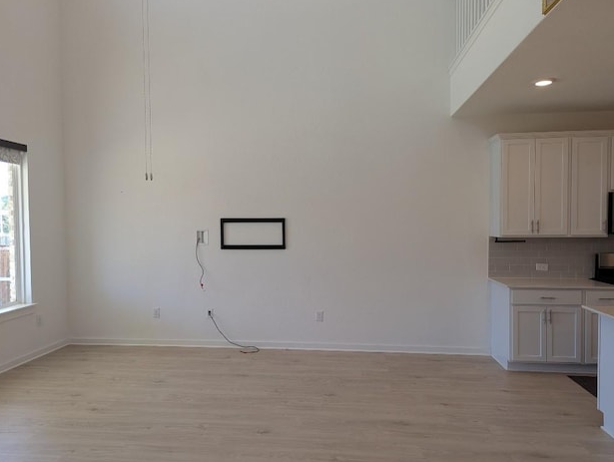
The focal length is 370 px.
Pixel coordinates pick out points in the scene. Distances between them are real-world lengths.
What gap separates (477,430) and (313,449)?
1.19 meters

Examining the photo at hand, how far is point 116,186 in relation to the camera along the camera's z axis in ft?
14.7

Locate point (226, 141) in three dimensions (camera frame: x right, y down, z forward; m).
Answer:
(-0.96, -1.06, 4.33)

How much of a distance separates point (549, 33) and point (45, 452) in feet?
13.6

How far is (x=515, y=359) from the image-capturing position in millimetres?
3636

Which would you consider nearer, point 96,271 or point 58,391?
point 58,391

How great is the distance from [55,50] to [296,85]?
2.95 m

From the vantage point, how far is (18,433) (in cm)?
263

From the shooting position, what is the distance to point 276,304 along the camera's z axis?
4.35 metres

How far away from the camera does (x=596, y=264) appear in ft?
12.9

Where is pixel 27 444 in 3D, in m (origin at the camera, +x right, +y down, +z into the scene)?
(-1.91, 1.46, 2.50)

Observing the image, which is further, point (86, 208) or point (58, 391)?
point (86, 208)

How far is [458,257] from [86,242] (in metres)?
4.47

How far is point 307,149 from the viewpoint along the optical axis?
4245 millimetres

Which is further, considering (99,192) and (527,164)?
(99,192)

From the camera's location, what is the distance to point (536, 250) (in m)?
4.03

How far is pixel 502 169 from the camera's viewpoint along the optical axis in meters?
3.77

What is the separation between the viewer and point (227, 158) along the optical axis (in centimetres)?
434

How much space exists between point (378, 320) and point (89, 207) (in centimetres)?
378

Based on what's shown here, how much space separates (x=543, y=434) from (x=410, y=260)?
1.99 meters

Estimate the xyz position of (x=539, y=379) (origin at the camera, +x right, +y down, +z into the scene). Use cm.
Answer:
(220, 141, 350)
